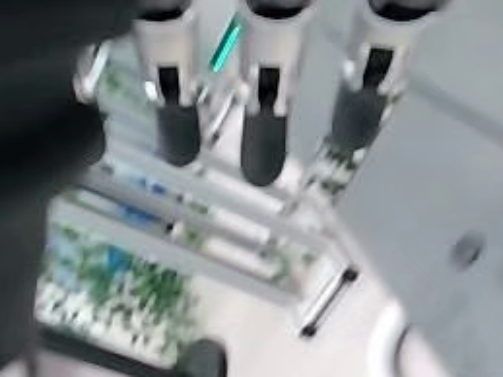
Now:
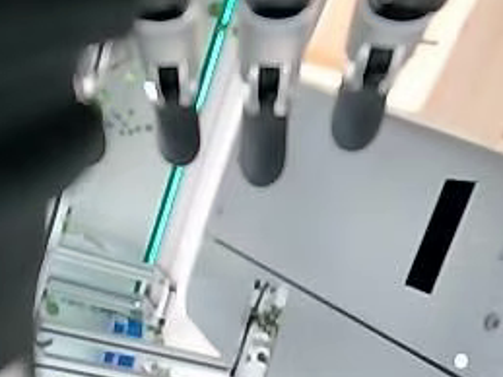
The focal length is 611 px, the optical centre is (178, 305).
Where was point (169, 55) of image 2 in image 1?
on the gripper
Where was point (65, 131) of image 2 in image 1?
on the gripper
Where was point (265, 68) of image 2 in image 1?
on the gripper
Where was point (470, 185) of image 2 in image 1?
out of view
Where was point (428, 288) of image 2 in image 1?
out of view
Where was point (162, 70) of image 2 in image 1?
on the gripper
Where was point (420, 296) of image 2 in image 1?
out of view
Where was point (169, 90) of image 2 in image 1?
on the gripper
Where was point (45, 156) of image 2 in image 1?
on the gripper
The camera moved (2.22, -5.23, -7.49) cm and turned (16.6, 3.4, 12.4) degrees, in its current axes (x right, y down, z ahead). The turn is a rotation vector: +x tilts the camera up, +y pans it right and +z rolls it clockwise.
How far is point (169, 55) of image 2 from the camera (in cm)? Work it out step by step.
In image 1: it moves with the camera, so can't triangulate
Depth by eye ≈ 13.8 cm
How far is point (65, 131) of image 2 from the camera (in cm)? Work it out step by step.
In image 1: it moves with the camera, so can't triangulate
Depth by eye ≈ 7.2 cm
